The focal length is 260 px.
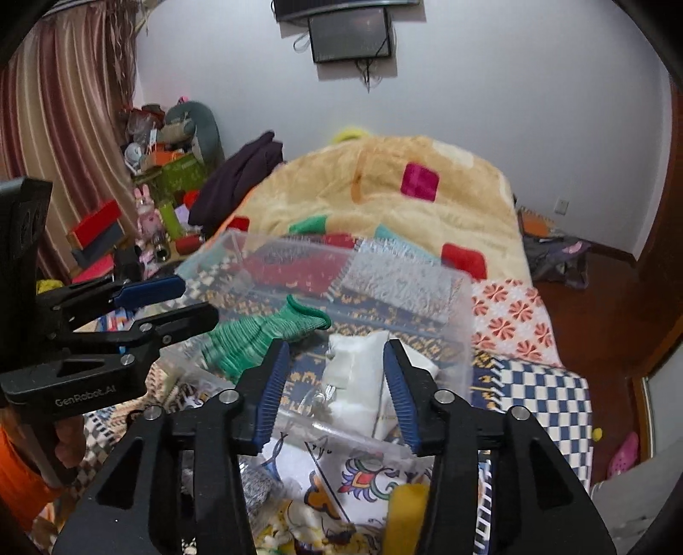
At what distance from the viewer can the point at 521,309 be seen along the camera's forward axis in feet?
1.052

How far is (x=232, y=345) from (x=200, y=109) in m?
1.742

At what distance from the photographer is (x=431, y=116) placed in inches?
42.28

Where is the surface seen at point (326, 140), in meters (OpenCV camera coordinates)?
(-0.042, -0.806, 1.342)

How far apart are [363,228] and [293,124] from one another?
1.229 meters

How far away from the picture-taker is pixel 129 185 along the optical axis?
128.4cm

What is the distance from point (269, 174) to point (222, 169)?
17.6cm

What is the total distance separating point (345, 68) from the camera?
1017mm

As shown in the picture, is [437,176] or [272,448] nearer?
[272,448]

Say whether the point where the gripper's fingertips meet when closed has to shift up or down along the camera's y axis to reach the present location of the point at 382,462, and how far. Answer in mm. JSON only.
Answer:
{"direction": "down", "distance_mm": 98}

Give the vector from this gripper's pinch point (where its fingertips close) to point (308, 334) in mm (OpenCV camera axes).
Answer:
(-26, 15, 128)

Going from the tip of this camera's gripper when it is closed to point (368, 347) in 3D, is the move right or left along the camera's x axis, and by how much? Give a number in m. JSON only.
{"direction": "right", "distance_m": 0.023}

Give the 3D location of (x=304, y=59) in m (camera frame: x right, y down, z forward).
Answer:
(-0.157, -1.190, 1.020)

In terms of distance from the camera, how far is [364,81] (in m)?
1.047

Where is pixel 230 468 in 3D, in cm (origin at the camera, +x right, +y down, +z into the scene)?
(-2.5, 4.6, 5.0)

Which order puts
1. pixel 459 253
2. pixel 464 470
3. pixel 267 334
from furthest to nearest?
pixel 459 253, pixel 267 334, pixel 464 470

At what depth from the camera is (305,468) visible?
0.537 ft

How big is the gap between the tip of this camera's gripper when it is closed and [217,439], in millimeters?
79

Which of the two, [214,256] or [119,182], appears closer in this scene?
[214,256]

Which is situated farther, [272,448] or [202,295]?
[202,295]

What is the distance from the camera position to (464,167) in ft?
1.815

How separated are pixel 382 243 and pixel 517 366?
0.877ft

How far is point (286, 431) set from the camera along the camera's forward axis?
7.30 inches

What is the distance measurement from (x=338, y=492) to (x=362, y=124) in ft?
4.829

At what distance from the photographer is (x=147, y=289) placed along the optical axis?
157mm

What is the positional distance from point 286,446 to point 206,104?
75.78 inches

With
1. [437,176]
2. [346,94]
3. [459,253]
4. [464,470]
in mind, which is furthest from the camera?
[346,94]
